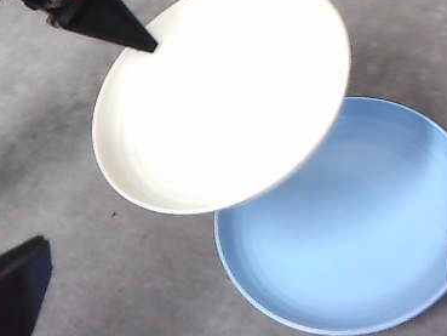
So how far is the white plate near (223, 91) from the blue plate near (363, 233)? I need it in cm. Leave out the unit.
15.1
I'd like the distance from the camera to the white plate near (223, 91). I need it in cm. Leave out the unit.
40.4
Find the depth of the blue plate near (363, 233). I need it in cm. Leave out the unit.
41.8
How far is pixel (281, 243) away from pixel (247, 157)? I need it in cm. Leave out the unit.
9.5
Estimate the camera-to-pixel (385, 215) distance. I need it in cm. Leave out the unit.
41.9
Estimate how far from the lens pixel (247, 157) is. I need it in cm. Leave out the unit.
37.1
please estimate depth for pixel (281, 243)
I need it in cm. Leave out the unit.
43.3
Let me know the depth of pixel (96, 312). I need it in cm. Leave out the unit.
46.5
